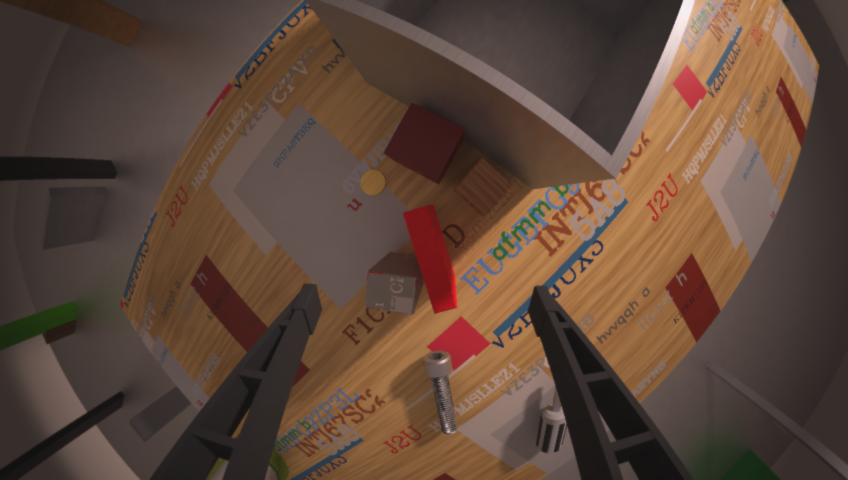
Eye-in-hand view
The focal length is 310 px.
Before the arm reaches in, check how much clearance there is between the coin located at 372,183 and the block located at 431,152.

approx. 1.4 centimeters

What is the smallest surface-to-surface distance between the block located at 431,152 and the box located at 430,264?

approx. 1.7 centimeters

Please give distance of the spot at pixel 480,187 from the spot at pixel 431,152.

approx. 4.4 centimeters

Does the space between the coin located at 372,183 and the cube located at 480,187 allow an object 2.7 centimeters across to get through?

yes

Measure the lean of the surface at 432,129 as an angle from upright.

approx. 90 deg

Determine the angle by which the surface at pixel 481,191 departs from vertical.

approx. 90 deg

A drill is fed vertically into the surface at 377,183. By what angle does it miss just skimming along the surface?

approx. 90 deg

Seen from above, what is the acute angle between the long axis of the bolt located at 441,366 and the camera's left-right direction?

approx. 80 deg

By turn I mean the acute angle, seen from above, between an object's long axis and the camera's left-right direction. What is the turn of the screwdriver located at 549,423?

approx. 87 deg

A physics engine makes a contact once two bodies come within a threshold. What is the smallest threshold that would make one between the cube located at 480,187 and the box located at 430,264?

approx. 2.0 centimeters

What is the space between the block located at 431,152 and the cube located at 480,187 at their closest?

approx. 1.2 centimeters

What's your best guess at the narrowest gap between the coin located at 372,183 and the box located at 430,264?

approx. 3.3 centimeters

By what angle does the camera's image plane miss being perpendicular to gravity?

approx. 8 deg

